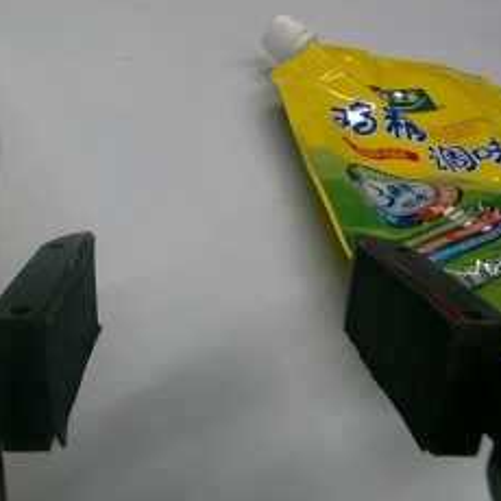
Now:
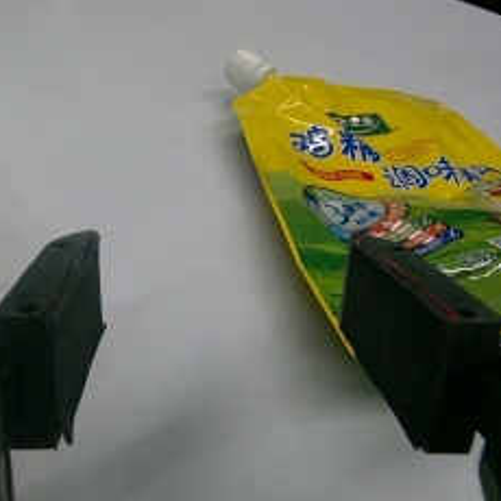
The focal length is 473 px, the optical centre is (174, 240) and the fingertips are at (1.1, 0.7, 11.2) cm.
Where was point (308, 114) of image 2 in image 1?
[350, 87]
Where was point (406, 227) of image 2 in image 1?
[459, 214]
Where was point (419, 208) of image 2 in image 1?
[472, 192]
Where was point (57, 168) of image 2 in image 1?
[85, 136]
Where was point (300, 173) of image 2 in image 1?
[343, 150]
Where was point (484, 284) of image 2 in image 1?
out of view
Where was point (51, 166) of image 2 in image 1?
[79, 133]
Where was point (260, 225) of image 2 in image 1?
[300, 204]
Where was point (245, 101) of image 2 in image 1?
[284, 71]
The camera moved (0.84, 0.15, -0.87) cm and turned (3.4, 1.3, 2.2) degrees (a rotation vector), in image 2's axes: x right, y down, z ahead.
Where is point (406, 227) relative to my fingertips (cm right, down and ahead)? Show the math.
Match in image 1: (459, 214)
Lens distortion: small
Without the rotation = (459, 214) rotated by (-3.4, -1.3, -2.2) degrees = (443, 232)
Shift in x = 443 − 406 = 37 px
Pixels from centre = 443 − 174 = 269 px
Depth = (focal length × move right − pixels from centre × move ahead) ÷ shift = (473 × 0.84 − 269 × (-0.87)) ÷ 37 = (397.32 − (-234.03)) ÷ 37 = 631.35 ÷ 37 = 17.1 cm
Right of the camera = (x − centre x) × depth ÷ focal length = (406 − 174) × 17.1 ÷ 473 = 8.4 cm
Down from the camera = (y − centre y) × depth ÷ focal length = (227 − 240) × 17.1 ÷ 473 = -0.5 cm
Offset = (right, down, depth) − fingertips = (8.4, -0.5, 17.1) − (1.1, 0.7, 11.2) = (7.3, -1.2, 5.9) cm
Between the fingers? no
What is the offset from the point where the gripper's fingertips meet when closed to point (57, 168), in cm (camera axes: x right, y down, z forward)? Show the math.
Match in image 1: (85, 136)
Lens distortion: small
Without the rotation = (85, 136) rotated by (-3.4, -1.3, -2.2) degrees = (72, 168)
Shift in x = 72 − 57 = 15 px
Pixels from centre = 72 − 174 = -102 px
Depth = (focal length × move right − pixels from centre × move ahead) ÷ shift = (473 × 0.84 − (-102) × (-0.87)) ÷ 15 = (397.32 − 88.74) ÷ 15 = 308.58 ÷ 15 = 20.6 cm
Right of the camera = (x − centre x) × depth ÷ focal length = (57 − 174) × 20.6 ÷ 473 = -5.1 cm
Down from the camera = (y − centre y) × depth ÷ focal length = (168 − 240) × 20.6 ÷ 473 = -3.1 cm
Offset = (right, down, depth) − fingertips = (-5.1, -3.1, 20.6) − (1.1, 0.7, 11.2) = (-6.2, -3.8, 9.4) cm
Between the fingers? no
